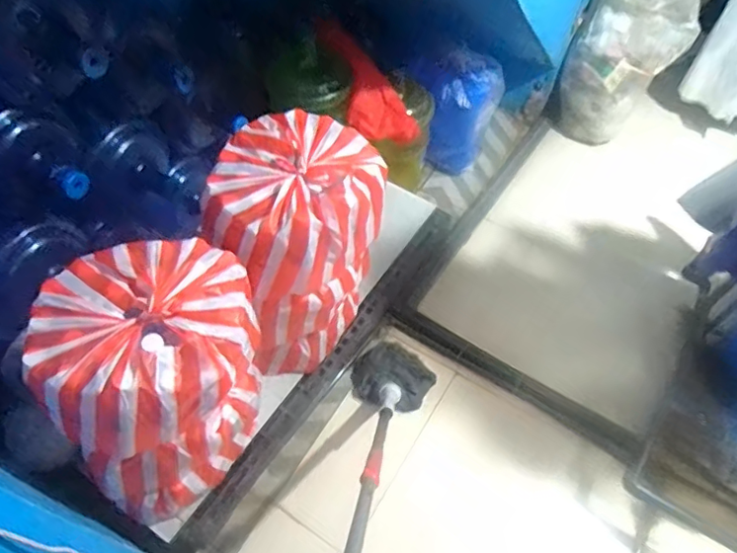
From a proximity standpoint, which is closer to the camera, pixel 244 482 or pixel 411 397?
pixel 244 482

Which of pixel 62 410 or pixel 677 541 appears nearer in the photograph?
pixel 62 410

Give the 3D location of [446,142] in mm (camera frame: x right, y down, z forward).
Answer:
(264, -455, 1928)

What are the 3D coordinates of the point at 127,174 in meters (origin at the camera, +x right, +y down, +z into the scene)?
(-0.575, -0.244, 1.355)

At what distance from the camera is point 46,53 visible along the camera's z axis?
1021 mm

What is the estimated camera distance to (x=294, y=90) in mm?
1541

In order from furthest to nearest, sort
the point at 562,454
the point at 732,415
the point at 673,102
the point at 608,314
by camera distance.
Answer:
the point at 673,102 > the point at 608,314 > the point at 562,454 > the point at 732,415

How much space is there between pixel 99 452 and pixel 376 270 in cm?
96.2

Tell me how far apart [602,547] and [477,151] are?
1.32 m

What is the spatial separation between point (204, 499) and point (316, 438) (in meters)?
0.35

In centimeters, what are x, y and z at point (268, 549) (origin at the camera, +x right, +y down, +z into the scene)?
(-24.7, 67.4, 139.9)

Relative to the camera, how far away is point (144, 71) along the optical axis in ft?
4.01

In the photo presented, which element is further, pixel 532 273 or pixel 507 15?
pixel 532 273

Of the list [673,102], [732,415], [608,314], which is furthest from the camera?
[673,102]

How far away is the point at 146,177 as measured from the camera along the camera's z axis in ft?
4.59

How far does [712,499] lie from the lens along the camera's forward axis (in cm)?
136.7

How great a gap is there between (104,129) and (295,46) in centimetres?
55.2

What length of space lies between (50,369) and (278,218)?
1.353 ft

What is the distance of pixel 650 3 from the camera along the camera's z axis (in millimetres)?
1772

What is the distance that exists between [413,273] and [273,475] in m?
0.70

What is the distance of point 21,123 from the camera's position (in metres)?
1.07

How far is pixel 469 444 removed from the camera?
1.64 meters

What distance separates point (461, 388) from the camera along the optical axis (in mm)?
1651
